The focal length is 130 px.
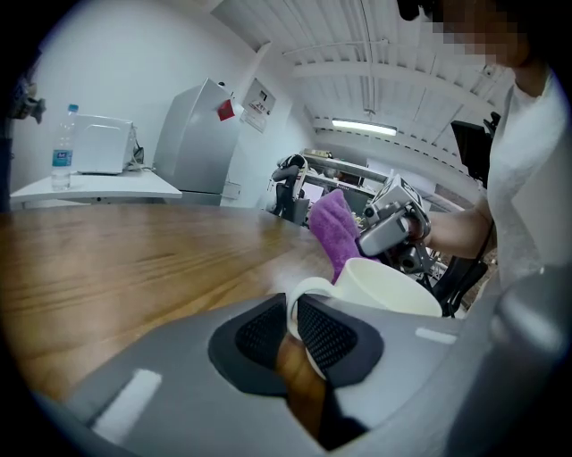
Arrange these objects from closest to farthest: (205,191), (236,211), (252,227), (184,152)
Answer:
(252,227) < (236,211) < (184,152) < (205,191)

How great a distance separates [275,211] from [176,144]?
1.686 meters

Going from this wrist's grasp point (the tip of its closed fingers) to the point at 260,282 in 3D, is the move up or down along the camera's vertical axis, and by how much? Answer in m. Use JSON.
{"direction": "down", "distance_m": 0.024}

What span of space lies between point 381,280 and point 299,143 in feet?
10.635

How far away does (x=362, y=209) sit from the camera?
2.203 meters

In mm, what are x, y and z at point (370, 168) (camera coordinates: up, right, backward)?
(1524, 2059, -2956)

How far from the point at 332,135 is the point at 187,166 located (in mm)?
3646

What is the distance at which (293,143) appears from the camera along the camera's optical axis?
98.75 inches

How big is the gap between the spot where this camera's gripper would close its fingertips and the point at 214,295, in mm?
97

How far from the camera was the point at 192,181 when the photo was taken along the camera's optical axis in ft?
2.924

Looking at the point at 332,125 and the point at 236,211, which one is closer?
the point at 236,211

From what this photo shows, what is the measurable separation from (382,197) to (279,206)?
2025 millimetres

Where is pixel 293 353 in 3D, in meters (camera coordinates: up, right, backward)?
(-0.114, 0.004, -0.096)

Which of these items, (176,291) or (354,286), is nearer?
(354,286)

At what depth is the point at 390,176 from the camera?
2173 millimetres

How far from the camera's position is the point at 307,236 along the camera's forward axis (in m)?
0.513

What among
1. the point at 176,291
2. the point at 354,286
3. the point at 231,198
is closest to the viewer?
the point at 354,286

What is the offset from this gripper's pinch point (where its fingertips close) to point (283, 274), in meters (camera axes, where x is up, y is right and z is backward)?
(-0.025, -0.017, -0.111)

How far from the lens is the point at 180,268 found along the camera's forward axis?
0.476 ft

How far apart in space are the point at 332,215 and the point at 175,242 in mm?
248

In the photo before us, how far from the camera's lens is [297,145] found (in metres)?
2.645

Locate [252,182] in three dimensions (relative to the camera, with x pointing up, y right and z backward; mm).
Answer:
(689, -553, -1933)

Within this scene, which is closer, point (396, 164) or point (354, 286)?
point (354, 286)

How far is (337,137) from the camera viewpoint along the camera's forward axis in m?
3.084

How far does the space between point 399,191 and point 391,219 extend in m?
0.070

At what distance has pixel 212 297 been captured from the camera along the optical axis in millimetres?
127

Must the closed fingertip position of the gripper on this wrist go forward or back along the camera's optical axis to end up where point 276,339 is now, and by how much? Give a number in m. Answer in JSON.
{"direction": "back", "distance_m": 0.024}
